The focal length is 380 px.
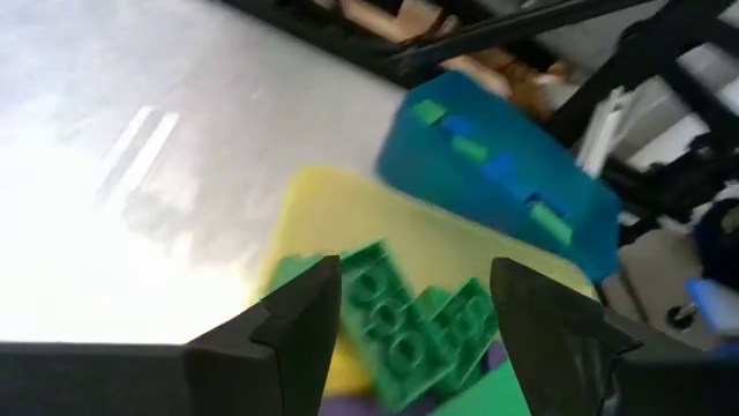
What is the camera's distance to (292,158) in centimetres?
27.0

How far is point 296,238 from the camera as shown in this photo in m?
0.174

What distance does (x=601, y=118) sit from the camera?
39.7 cm

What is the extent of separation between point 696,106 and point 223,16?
590mm

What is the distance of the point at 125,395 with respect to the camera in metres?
0.036

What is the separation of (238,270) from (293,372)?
14.7cm

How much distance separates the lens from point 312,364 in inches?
3.07

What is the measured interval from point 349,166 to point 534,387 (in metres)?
0.230

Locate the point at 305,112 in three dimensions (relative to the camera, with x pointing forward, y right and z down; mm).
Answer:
(309, -56, -82)

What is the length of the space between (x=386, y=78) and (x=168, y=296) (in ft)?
0.987

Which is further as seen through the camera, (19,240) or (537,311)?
(19,240)

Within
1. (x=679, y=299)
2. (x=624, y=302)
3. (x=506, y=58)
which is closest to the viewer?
(x=506, y=58)

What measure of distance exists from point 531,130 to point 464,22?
37.3 cm

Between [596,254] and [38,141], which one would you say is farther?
[596,254]

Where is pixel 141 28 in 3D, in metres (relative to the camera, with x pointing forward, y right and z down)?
(0.280, -0.175, -0.139)

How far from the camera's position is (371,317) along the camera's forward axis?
0.156 metres

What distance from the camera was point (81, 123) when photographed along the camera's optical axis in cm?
21.1

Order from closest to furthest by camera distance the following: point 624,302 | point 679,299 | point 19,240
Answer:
point 19,240 → point 624,302 → point 679,299

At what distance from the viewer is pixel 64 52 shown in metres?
0.235

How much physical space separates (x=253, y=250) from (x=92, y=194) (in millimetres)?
85

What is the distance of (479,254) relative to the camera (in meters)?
0.221

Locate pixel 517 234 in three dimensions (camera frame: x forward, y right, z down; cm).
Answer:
(26.2, 10.2, 1.5)

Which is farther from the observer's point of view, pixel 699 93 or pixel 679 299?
pixel 679 299
